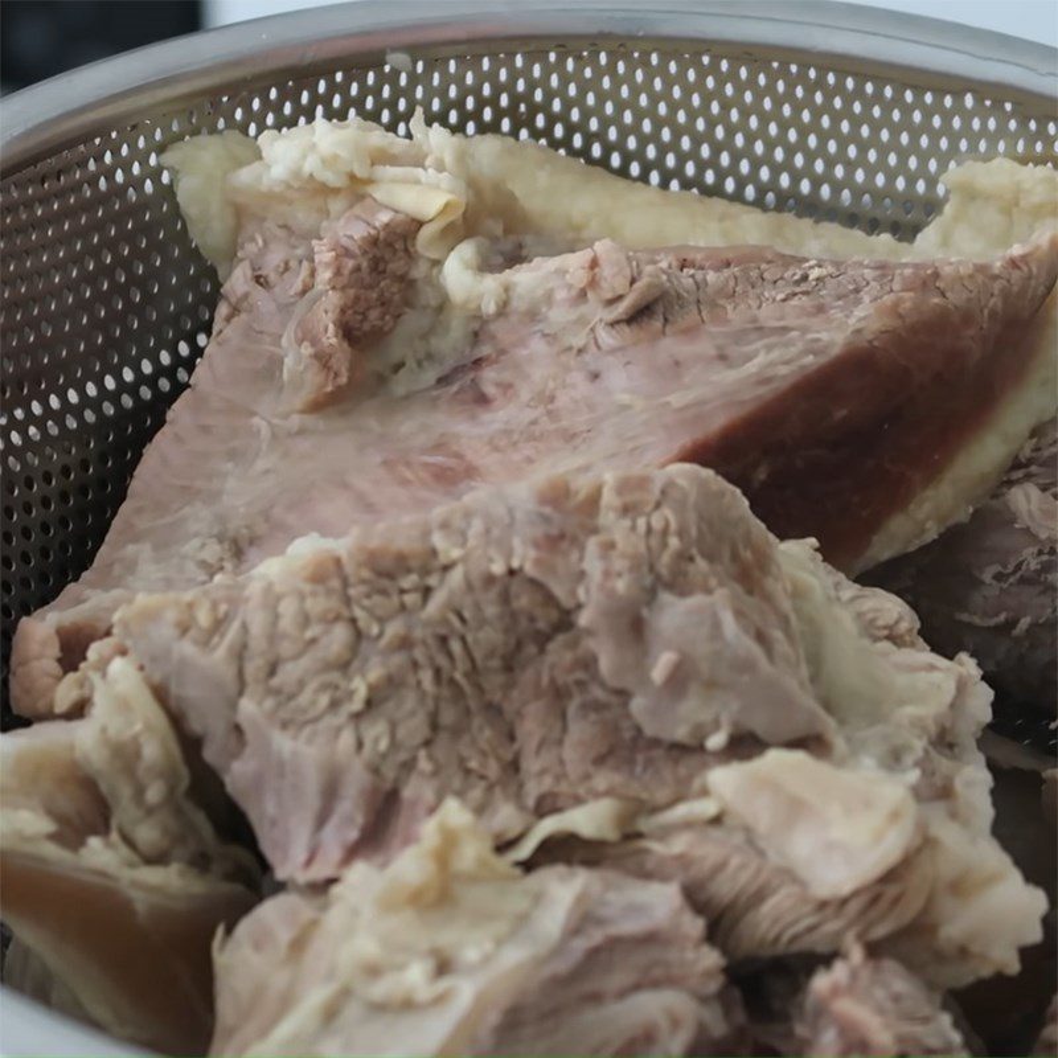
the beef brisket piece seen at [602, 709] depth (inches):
12.6
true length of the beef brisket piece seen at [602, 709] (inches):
5.3
